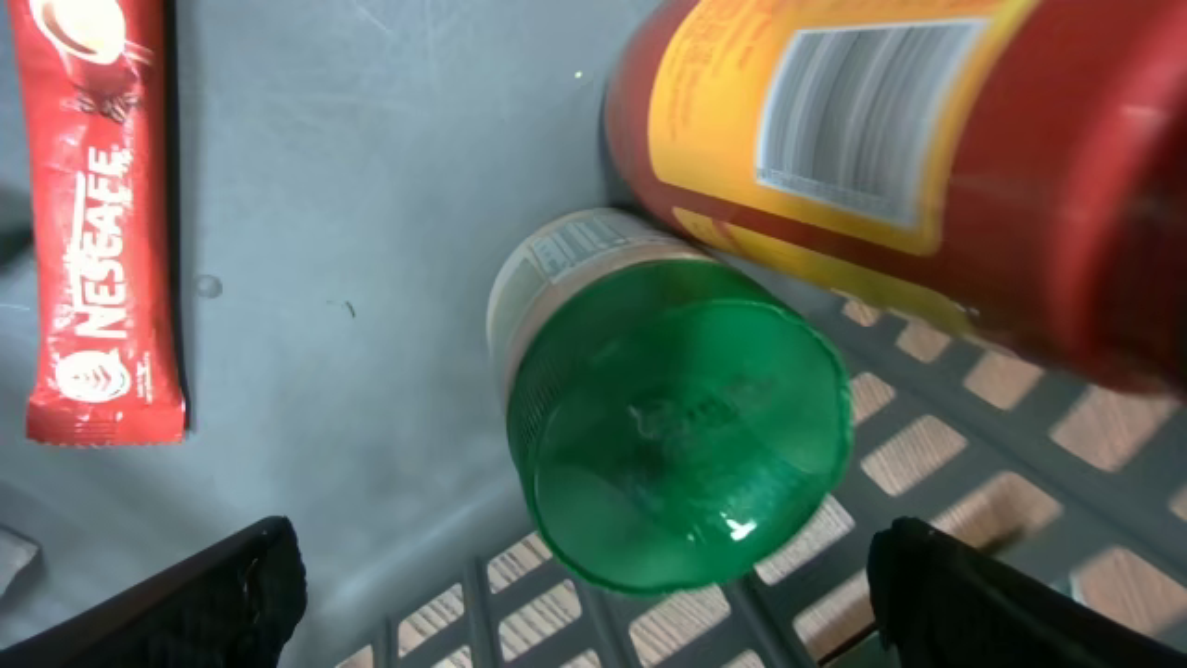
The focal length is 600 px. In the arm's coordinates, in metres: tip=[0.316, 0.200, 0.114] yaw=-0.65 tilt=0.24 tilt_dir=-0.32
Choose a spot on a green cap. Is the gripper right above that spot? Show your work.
Green cap: pixel (677, 409)
Where the gripper would land: (571, 492)
Offset right in the image ≈ 0.019 m
Offset up in the image ≈ 0.015 m
Image right, in the arm's axes = (cos(yaw), sin(yaw)) = (cos(-0.65), sin(-0.65)) = (0.796, -0.605)
Image up, in the arm's axes = (-sin(yaw), cos(yaw)) = (0.605, 0.796)
Move = offset right × image right + offset up × image up = 0.019 × (0.796, -0.605) + 0.015 × (0.605, 0.796) = (0.024, 0.000) m
Goal = tip + move = (0.316, 0.200) + (0.024, 0.000) = (0.340, 0.200) m
Distance to move = √(0.024² + 0.000²) = 0.024 m
Lined up (within 0.02 m)? 0.024 ≥ 0.02, so no
